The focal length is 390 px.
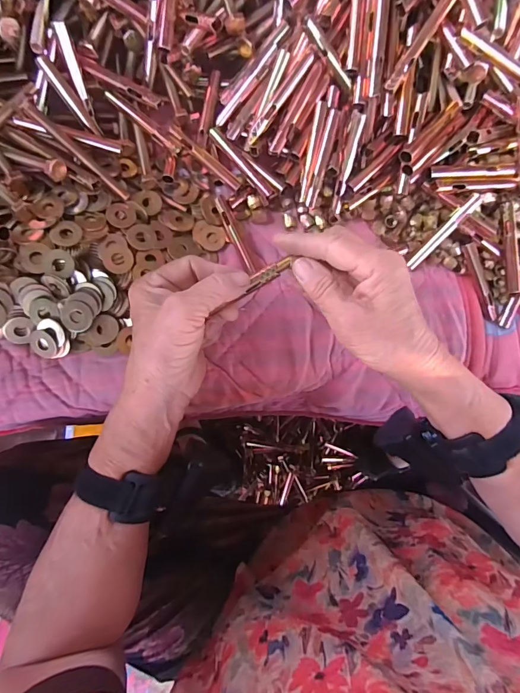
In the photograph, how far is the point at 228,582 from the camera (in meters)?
0.38

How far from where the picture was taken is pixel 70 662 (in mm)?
253

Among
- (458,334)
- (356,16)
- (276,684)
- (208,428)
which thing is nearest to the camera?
(276,684)

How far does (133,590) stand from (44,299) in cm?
23.6

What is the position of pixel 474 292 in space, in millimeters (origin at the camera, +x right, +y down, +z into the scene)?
(213, -53, 387)

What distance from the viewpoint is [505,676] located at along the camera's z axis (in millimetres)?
208

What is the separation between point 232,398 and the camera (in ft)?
1.19

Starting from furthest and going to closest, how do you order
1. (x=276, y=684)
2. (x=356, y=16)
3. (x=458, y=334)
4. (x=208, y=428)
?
1. (x=208, y=428)
2. (x=458, y=334)
3. (x=356, y=16)
4. (x=276, y=684)

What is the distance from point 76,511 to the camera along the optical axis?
26.2 cm

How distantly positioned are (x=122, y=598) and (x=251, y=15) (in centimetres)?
49.1

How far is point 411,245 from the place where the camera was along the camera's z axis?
38.1 cm

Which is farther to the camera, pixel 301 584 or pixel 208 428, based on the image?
pixel 208 428

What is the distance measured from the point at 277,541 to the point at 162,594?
12.0 cm

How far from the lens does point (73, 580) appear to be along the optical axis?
0.25m

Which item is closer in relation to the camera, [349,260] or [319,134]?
[349,260]

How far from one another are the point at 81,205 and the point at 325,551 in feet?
1.23

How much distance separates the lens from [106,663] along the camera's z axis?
0.27 meters

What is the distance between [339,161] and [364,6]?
0.12 m

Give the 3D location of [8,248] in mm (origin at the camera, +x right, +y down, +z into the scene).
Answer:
(-201, -78, 311)

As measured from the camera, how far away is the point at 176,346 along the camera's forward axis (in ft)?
0.83

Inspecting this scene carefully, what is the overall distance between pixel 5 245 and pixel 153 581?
306 mm

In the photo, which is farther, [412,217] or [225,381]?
[412,217]

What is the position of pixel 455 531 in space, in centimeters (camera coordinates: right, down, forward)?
(18.9, 17.9, 37.7)
